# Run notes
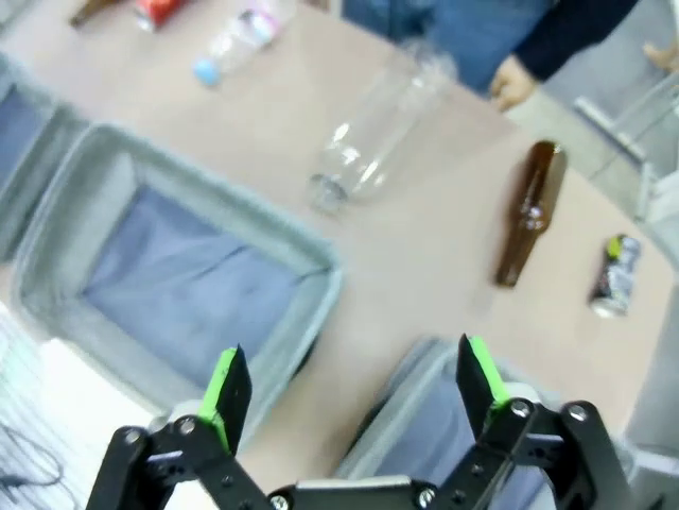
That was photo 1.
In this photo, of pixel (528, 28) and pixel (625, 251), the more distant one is pixel (528, 28).
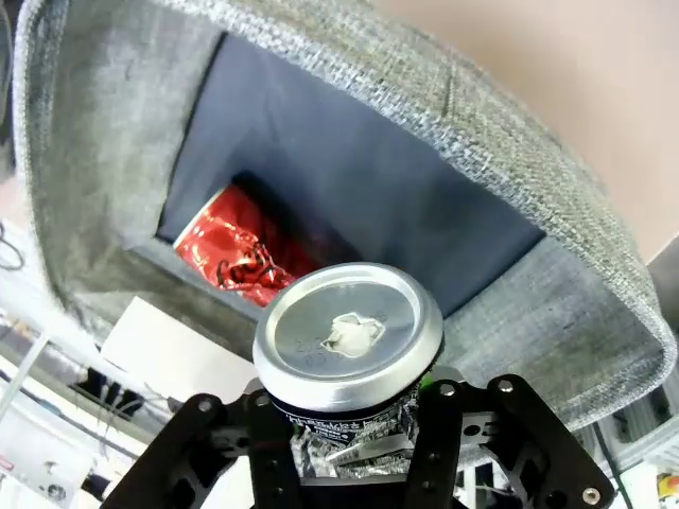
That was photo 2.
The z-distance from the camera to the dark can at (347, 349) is 4 inches.
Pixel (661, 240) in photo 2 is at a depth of 8 inches.
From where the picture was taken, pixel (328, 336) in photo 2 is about 4 inches away.
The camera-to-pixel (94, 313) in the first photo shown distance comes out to 14 inches.
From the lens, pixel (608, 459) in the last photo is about 30 inches away.
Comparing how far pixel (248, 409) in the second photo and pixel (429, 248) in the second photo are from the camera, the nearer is pixel (248, 409) in the second photo.
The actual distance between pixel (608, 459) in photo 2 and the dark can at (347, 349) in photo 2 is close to 44 inches.
